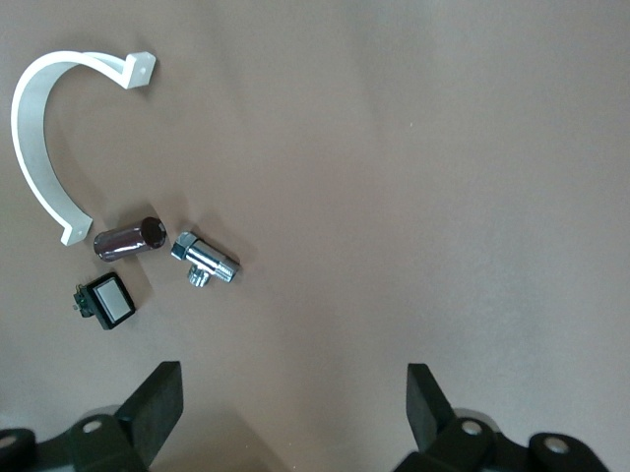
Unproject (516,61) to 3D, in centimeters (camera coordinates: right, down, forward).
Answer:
(12.3, -11.1, 23.4)

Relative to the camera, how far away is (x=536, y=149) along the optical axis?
0.25 meters

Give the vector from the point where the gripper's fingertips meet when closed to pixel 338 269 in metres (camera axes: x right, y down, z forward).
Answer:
(0.027, -0.037, 0.157)

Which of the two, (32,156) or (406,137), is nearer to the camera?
(406,137)

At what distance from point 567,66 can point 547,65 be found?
0.01 metres

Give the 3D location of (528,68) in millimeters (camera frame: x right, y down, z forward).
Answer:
(130, -107, 234)

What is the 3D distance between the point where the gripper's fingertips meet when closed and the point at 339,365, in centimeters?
20.4

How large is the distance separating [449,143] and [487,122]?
0.088 ft

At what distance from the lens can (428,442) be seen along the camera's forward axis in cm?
11.8

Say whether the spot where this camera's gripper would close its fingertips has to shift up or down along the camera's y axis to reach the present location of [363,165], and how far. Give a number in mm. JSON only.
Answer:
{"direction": "up", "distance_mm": 118}

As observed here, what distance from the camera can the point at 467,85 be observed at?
0.25 m

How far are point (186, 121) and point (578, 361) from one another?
14.36 inches

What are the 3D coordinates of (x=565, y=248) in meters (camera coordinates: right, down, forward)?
(0.175, 0.006, 0.268)

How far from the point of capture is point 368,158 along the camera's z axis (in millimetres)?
280

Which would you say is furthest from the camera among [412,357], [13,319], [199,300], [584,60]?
[13,319]

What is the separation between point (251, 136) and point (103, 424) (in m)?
0.23

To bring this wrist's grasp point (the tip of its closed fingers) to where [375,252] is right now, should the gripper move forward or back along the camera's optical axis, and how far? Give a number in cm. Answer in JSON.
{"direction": "forward", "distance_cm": 14.2}

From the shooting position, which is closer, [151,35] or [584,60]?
[584,60]

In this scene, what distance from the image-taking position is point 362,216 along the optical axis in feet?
0.98

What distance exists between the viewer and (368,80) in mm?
260

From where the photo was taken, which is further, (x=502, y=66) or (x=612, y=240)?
(x=612, y=240)

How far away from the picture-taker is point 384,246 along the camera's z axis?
0.30 m

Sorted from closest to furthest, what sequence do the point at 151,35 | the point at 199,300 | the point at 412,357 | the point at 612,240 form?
the point at 612,240 → the point at 151,35 → the point at 412,357 → the point at 199,300

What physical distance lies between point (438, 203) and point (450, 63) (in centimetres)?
9.4

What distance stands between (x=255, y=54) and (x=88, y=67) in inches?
5.96

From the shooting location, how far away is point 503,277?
11.31 inches

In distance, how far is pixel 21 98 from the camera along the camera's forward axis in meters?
0.32
